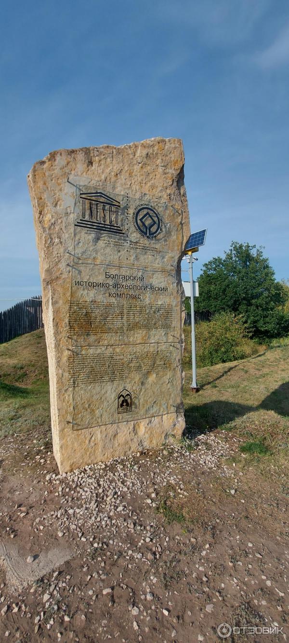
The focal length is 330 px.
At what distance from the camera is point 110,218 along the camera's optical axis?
484 centimetres

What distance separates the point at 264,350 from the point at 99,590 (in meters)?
19.3

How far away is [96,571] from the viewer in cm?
300

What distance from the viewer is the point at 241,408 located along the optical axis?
8.07 meters

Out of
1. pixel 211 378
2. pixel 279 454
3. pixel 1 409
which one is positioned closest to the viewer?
pixel 279 454

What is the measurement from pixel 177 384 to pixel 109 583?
2957 mm

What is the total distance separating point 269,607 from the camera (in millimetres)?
2688

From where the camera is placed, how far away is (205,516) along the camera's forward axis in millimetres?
3738

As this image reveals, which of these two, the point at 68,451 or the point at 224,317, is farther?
the point at 224,317

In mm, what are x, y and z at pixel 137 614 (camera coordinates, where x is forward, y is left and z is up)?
(2600, 58, -2292)

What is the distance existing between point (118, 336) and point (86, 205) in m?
1.90

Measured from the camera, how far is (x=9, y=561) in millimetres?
3148

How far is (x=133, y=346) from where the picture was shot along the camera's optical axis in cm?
496

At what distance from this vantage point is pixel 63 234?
14.7 feet

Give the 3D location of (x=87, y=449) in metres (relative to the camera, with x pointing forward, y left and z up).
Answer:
(4.55, 0.78, -1.75)

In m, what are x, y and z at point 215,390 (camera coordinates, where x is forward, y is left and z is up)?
(10.58, -2.25, -2.21)

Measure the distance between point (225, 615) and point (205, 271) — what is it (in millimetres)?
25241

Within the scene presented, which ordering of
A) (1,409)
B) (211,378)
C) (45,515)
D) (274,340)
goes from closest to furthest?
(45,515) < (1,409) < (211,378) < (274,340)

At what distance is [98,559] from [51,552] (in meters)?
0.47

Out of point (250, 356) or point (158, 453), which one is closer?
point (158, 453)

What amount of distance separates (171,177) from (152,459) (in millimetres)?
4363

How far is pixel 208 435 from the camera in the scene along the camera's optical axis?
231 inches

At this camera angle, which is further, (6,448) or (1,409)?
(1,409)
